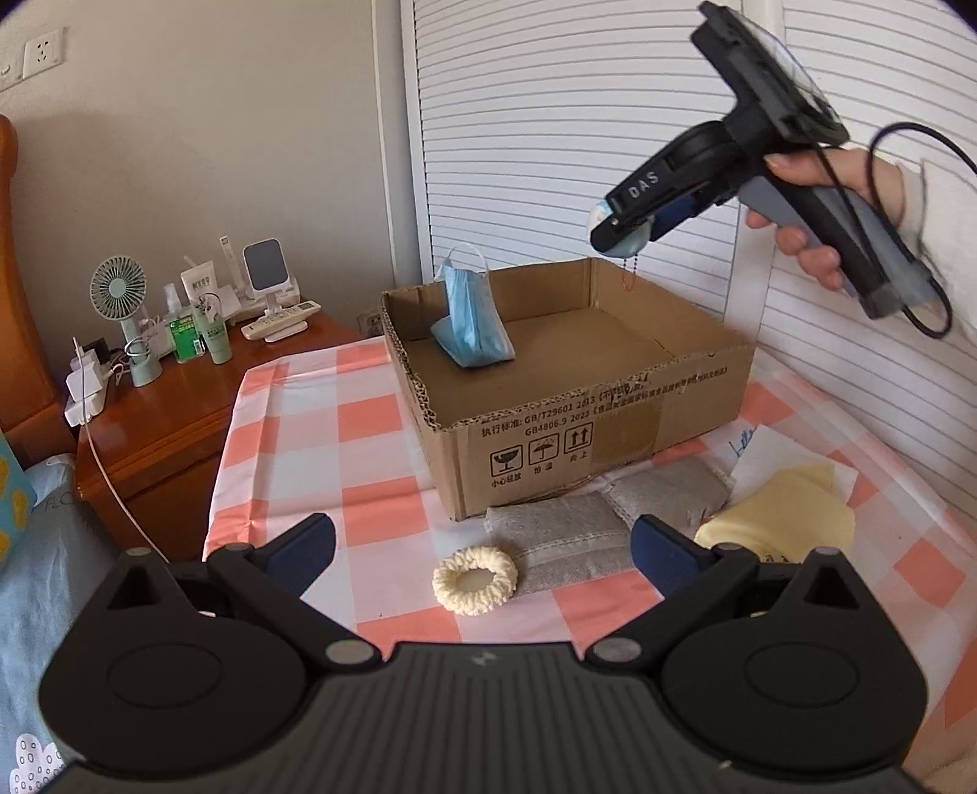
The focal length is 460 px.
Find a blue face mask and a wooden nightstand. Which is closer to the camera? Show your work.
Blue face mask: at (471, 315), depth ≈ 38.4 cm
Wooden nightstand: at (177, 404), depth ≈ 52.9 cm
Comparison: 38.4 < 52.9
Closer: blue face mask
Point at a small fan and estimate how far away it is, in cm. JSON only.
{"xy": [119, 291], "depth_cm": 51.7}
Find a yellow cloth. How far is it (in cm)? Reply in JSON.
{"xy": [782, 513], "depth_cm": 21.5}
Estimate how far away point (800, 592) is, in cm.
6.5
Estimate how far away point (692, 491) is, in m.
0.270
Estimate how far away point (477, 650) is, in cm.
6.1
